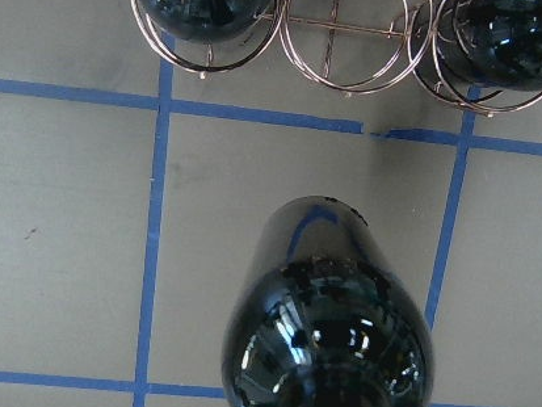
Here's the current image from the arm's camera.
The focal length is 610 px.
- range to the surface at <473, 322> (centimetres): 51.6
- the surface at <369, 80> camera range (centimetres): 45.6
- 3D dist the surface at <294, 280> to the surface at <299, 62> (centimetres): 26.6
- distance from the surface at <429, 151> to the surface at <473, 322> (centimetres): 15.6
